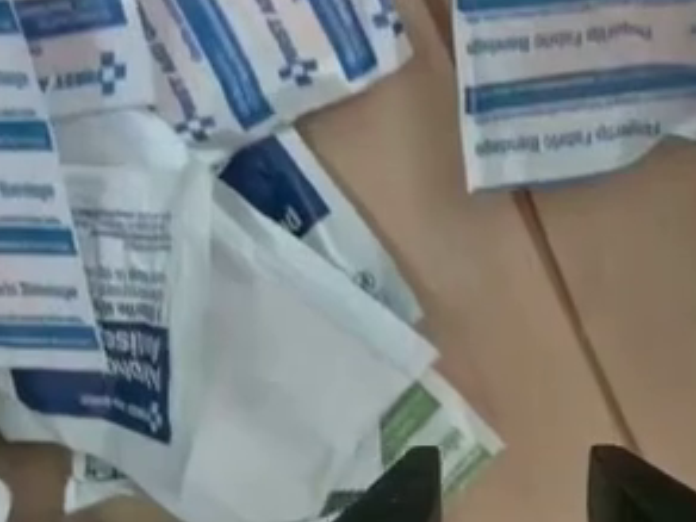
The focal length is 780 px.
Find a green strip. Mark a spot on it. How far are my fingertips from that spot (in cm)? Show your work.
Where the fingertips would meet: at (530, 489), depth ≈ 10.9 cm
Green strip: at (418, 406), depth ≈ 13.3 cm
Forward = object depth - fingertip depth = 13.3 - 10.9 = 2.4 cm
Right of the fingertips ≈ -1.7 cm
Down from the fingertips ≈ -1.0 cm
Distance = √(forward² + right² + down²) = √(2.4² + (-1.7)² + (-1.0)²) = 3.1 cm
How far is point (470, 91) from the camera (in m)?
0.124
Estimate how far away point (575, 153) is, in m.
0.124
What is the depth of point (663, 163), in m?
0.126
